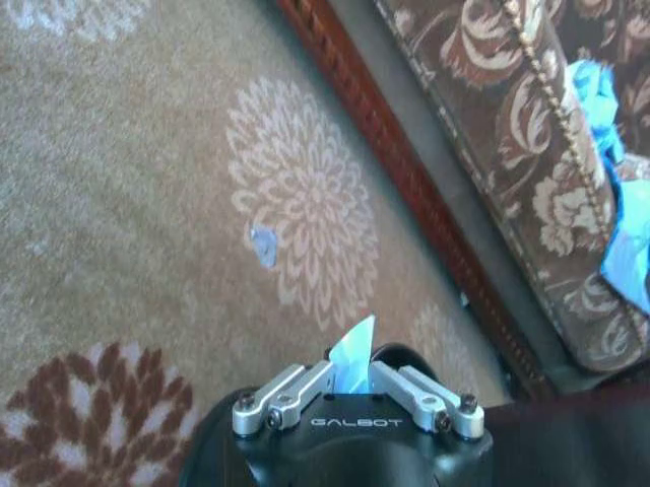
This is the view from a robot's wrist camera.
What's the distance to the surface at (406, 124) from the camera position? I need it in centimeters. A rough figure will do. The surface at (406, 124) sits about 76 cm away.
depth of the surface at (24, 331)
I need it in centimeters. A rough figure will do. 32 cm from the camera.
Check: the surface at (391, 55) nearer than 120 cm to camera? Yes
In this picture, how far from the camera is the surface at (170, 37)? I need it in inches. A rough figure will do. 22 in.
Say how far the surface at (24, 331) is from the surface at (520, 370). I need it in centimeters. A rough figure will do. Around 133 cm, point to point.
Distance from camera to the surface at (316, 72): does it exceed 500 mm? Yes
